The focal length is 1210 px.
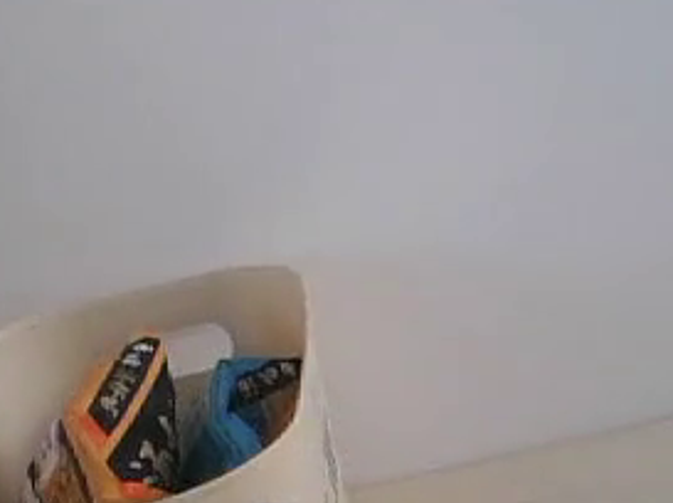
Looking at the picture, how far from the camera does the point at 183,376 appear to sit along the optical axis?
2.093ft

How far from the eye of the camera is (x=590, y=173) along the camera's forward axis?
62.4cm

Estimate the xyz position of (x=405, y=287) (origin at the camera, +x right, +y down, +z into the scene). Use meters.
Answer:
(0.036, 0.019, 0.640)

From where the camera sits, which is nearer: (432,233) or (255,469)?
(255,469)

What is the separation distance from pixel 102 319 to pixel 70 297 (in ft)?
0.079

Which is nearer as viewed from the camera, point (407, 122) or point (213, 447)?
point (213, 447)

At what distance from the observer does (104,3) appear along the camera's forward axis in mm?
584

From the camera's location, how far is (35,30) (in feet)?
1.925

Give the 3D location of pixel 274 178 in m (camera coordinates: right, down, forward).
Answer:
(-0.031, -0.037, 0.617)

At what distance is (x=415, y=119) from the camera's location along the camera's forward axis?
0.610 metres

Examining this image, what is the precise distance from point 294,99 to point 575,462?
0.242m

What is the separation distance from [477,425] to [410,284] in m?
0.091

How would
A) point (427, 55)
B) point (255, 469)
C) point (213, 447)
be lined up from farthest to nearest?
point (427, 55) > point (213, 447) > point (255, 469)

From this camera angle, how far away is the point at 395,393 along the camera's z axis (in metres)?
0.660

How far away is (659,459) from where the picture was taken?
2.082 feet

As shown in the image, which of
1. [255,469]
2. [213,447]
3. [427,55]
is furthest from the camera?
[427,55]

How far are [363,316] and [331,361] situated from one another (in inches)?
1.21

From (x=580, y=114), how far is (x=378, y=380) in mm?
174

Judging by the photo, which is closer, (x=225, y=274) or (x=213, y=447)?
(x=213, y=447)

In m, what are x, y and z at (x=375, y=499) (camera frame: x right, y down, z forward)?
(0.021, 0.135, 0.666)

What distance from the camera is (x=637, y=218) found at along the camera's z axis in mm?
633

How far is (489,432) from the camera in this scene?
26.38 inches

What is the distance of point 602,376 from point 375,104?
193 millimetres
